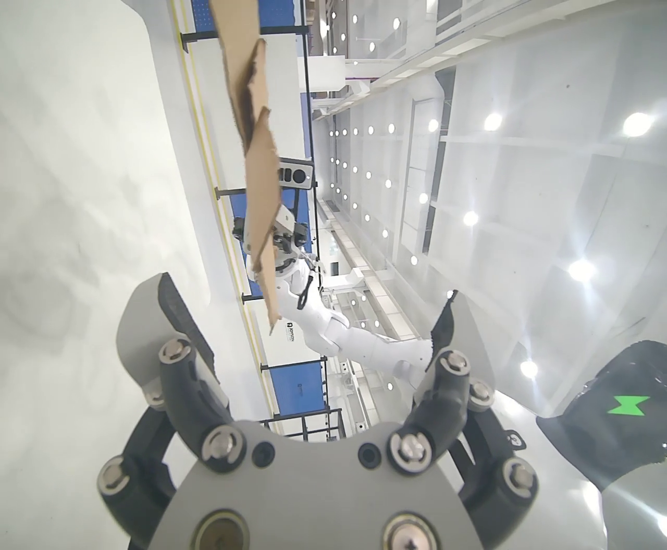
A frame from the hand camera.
Say the depth of the spot at (271, 86). Answer in feet. Tell me briefly.
=> About 8.0ft from the camera.
Estimate how far from the lens the spot at (501, 26) is. Answer in feet. Answer in a sentence.
=> The spot at (501, 26) sits about 9.2ft away.
How far from the camera would you say the spot at (388, 189) is, in feet? Answer in a sentence.
=> The camera is 21.5ft from the spot at (388, 189).
